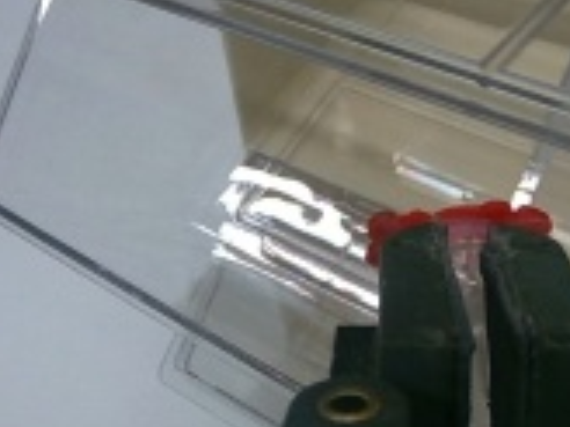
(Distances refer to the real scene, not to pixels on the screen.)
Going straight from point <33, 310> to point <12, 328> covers 0.014 meters.
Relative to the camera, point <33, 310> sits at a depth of 0.434 meters.
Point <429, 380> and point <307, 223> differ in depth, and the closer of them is point <429, 380>.
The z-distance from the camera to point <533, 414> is 0.072 meters.
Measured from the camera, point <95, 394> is 0.394 meters away.
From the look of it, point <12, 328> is 0.431 meters from the camera.
